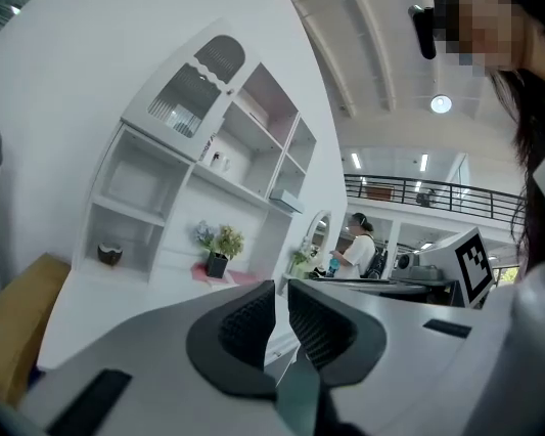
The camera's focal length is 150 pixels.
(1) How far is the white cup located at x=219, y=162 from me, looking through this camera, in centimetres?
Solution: 63.9 centimetres
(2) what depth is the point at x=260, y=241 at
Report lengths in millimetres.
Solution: 1142 millimetres
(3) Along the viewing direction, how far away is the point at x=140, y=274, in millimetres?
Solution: 499 millimetres
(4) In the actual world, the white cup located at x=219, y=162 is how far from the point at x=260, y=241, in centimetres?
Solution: 67.0 centimetres
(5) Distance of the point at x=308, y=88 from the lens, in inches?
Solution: 48.4 inches
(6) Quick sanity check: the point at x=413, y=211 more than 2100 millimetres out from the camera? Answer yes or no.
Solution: Yes
